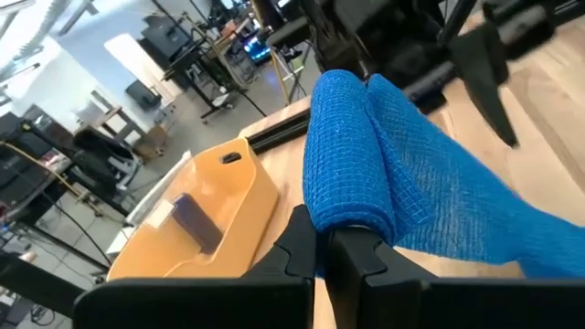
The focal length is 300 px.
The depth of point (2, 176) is 196 centimetres.
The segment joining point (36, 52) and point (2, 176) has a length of 349 centimetres.
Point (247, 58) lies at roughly 418 centimetres from the camera.
